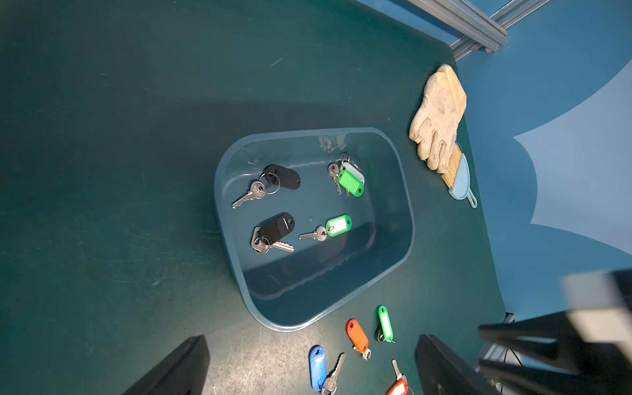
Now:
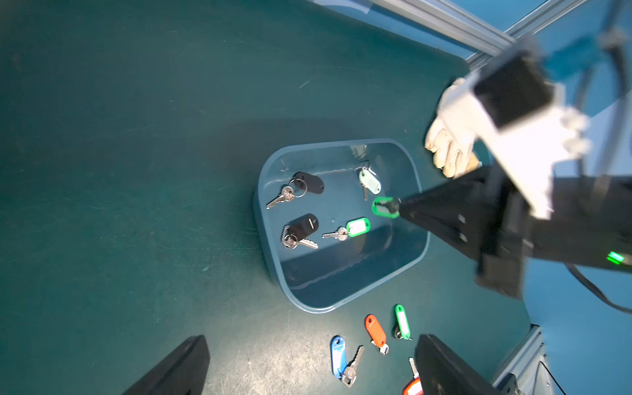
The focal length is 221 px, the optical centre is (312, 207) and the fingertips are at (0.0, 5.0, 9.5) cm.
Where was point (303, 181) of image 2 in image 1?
[276, 175]
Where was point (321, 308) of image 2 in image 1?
[295, 325]
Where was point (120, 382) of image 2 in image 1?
out of view
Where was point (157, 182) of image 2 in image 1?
[85, 179]
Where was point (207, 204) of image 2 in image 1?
[155, 204]
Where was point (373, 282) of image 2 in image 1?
[356, 288]
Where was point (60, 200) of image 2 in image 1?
out of view
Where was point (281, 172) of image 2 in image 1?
[249, 165]
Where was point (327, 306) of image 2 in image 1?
[302, 323]
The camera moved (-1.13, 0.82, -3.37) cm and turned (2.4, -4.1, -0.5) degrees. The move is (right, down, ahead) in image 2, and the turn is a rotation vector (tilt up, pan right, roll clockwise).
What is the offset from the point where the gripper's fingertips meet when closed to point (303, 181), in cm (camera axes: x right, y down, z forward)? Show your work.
Same point in image 1: (276, 175)
Lens distortion: small
Corrected for the turn = (276, 175) rotated by (-2.4, 4.1, 0.5) degrees = (292, 184)
Parallax in x = 292 − 303 = -11 px
Pixels from centre = 292 − 312 = -20 px
Depth = (focal length × move right − pixels from centre × move ahead) ÷ parallax = (221 × (-1.13) − (-20) × (-3.37)) ÷ (-11) = (-249.73 − 67.4) ÷ (-11) = -317.13 ÷ (-11) = 28.8 cm
Right of the camera ≈ -1.2 cm
Down from the camera ≈ -3.2 cm
From the fingertips = (right, down, depth) − fingertips = (-1.2, -3.2, 28.8) − (0.0, 5.0, 9.5) = (-1.2, -8.2, 19.3) cm
Would the fingertips close on that exact spot? no
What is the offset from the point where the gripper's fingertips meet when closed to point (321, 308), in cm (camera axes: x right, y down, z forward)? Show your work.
Same point in image 1: (295, 325)
Lens distortion: small
Corrected for the turn = (295, 325) rotated by (-2.4, 4.1, 0.5) degrees = (310, 337)
Parallax in y = 337 − 308 = 29 px
Pixels from centre = 337 − 207 = 130 px
Depth = (focal length × move down − pixels from centre × move ahead) ÷ parallax = (221 × 0.82 − 130 × (-3.37)) ÷ 29 = (181.22 − (-438.1)) ÷ 29 = 619.32 ÷ 29 = 21.4 cm
Right of the camera ≈ 0.8 cm
Down from the camera ≈ 9.0 cm
From the fingertips = (right, down, depth) − fingertips = (0.8, 9.0, 21.4) − (0.0, 5.0, 9.5) = (0.8, 4.0, 11.9) cm
Would the fingertips close on that exact spot? no
